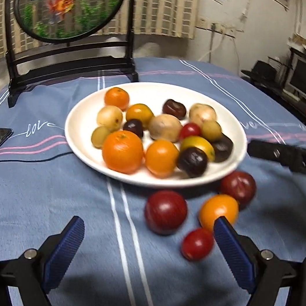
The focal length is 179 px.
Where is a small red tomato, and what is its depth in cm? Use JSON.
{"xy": [197, 243], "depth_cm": 12.8}
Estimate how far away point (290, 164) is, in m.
0.103
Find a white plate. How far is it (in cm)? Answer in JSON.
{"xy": [78, 135], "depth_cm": 22.1}
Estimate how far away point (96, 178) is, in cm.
19.0
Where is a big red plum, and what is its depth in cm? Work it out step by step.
Pixel: (165, 212)
Edge pixels: (166, 190), (166, 235)
Size in pixels = 235 - 190 = 45 px
Real size ≈ 3.7 cm
Depth = focal length * real size / size in pixels = 179 * 3.7 / 45 = 14.7 cm
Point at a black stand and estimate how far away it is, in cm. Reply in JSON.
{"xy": [70, 65], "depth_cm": 39.6}
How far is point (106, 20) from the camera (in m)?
0.338
